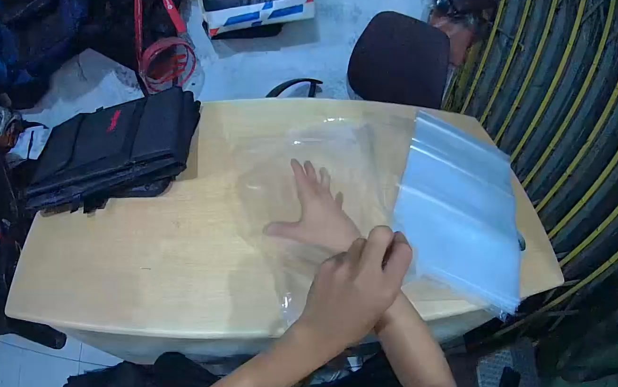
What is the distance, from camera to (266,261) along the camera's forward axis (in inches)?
16.76

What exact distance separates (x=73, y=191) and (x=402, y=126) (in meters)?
0.731

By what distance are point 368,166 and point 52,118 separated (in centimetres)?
145.7

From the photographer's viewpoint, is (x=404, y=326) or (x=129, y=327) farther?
(x=129, y=327)

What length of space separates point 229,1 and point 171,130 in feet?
1.955

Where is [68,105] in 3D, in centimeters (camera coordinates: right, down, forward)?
(-110.4, -47.6, 98.3)

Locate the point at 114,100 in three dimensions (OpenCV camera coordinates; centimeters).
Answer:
(-86.9, -47.0, 107.5)

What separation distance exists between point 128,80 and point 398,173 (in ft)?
3.844

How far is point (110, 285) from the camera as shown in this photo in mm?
354

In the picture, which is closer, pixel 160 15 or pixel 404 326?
pixel 404 326

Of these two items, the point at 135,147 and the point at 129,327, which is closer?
the point at 129,327

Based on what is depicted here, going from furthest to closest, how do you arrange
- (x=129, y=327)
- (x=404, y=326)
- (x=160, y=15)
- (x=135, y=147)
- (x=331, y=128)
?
1. (x=160, y=15)
2. (x=331, y=128)
3. (x=135, y=147)
4. (x=129, y=327)
5. (x=404, y=326)

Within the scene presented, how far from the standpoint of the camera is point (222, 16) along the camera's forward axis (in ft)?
2.739

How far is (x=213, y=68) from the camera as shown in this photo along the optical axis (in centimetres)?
112.7

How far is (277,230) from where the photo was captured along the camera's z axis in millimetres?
391

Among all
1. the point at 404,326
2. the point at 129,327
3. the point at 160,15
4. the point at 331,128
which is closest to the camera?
the point at 404,326

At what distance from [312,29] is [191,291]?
1.098m

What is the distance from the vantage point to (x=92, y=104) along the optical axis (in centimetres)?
103.5

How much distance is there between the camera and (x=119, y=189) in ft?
1.396

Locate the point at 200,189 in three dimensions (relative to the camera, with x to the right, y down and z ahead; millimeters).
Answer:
(-196, -10, 503)

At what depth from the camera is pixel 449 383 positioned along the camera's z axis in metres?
0.268

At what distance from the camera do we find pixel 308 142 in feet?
1.953

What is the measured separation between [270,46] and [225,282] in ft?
3.404
